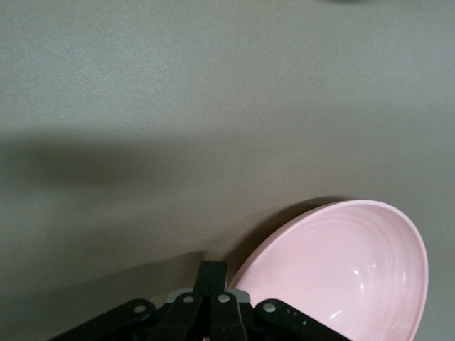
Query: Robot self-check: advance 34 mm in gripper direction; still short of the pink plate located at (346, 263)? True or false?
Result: true
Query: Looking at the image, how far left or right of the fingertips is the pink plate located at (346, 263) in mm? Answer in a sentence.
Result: Compared with the fingertips, the pink plate located at (346, 263) sits off to the side by 106 mm right.
